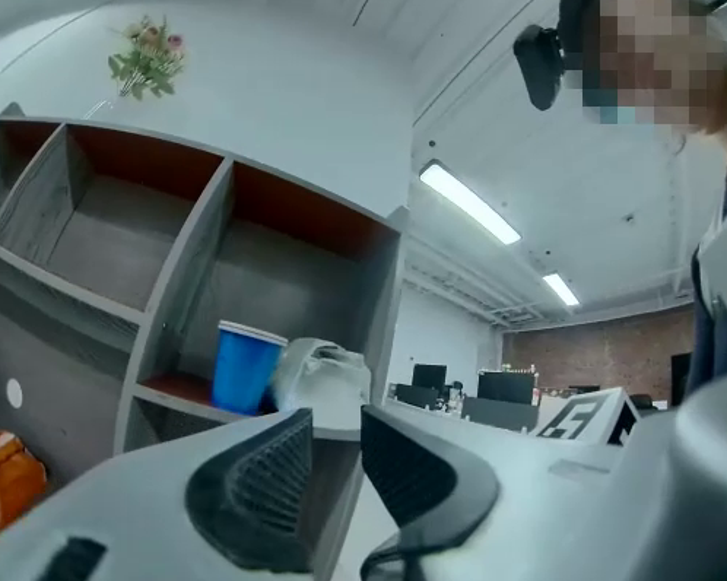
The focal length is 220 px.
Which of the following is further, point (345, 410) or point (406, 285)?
point (406, 285)

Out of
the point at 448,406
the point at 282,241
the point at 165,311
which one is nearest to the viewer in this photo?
the point at 165,311

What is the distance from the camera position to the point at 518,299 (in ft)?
12.86

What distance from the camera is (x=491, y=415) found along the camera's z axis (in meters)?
1.87

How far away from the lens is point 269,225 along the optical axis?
0.35 meters

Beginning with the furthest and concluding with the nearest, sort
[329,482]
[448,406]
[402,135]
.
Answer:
[448,406] → [402,135] → [329,482]

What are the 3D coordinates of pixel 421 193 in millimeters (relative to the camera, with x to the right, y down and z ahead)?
(628, -1033, 2274)

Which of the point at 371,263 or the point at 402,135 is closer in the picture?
the point at 371,263

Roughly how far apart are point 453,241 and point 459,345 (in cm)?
233.1

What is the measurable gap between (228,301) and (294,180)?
0.673ft

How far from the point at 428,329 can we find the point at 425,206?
229.6cm

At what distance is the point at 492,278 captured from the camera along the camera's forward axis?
3.45 metres

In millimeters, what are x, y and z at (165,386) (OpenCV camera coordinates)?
(-200, 97, 159)

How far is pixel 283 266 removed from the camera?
359 millimetres

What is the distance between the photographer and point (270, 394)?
212 mm

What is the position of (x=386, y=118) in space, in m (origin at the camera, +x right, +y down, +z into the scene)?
(0.089, -0.562, 0.635)

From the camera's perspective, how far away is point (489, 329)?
4.89 m

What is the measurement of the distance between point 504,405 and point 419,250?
208.2cm

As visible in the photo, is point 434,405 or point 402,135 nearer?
point 402,135

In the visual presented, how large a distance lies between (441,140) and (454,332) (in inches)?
138.43

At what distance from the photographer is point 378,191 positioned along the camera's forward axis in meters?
0.52

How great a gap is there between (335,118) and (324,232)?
404mm

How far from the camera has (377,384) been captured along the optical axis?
25.0 cm
